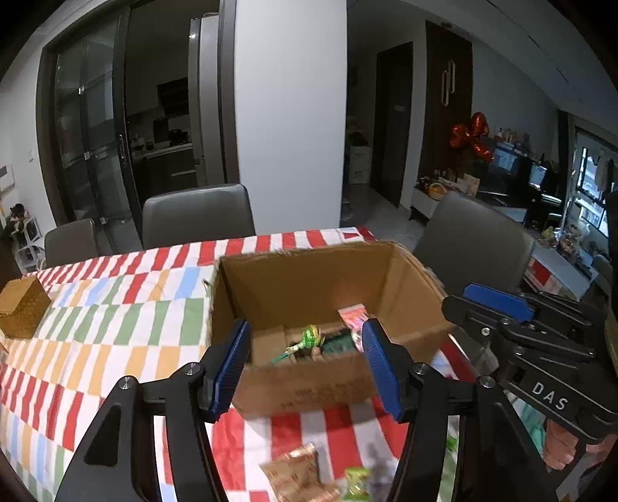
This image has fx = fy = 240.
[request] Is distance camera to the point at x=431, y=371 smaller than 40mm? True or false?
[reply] false
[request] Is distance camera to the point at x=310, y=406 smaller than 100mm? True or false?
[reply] false
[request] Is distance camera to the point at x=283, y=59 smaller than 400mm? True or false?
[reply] false
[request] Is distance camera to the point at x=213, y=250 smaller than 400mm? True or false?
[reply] false
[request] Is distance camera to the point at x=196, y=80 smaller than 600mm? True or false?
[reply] false
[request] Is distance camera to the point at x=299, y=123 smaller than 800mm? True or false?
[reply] false
